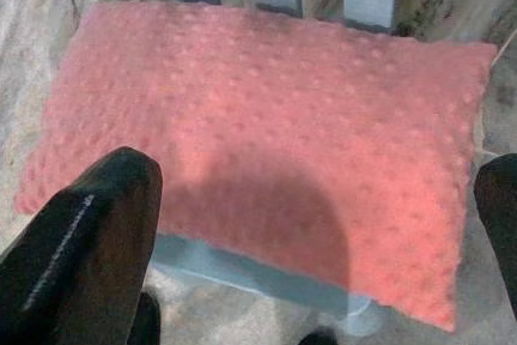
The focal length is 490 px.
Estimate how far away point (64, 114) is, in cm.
45.9
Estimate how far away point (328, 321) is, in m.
0.68
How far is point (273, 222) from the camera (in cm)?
38.7
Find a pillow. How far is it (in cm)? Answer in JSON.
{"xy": [267, 150], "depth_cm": 38.7}
